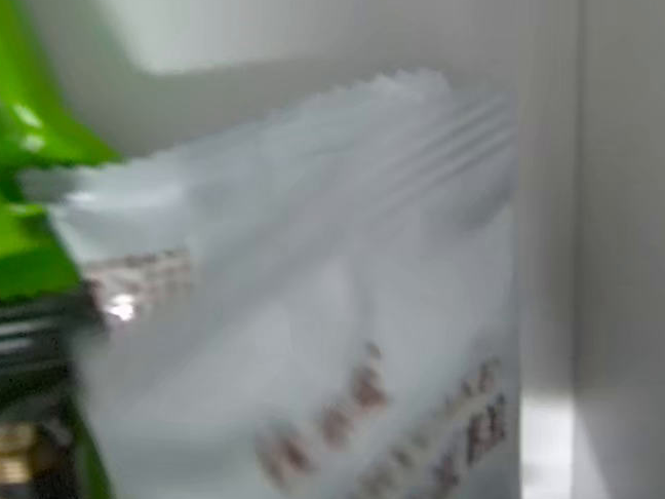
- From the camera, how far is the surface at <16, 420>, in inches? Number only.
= 3
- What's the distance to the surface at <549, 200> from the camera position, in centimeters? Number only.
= 11
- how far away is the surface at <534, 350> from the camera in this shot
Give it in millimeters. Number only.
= 118
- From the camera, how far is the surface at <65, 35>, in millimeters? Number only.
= 91
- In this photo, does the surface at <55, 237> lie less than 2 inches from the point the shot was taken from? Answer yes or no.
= No
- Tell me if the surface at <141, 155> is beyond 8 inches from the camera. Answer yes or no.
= No
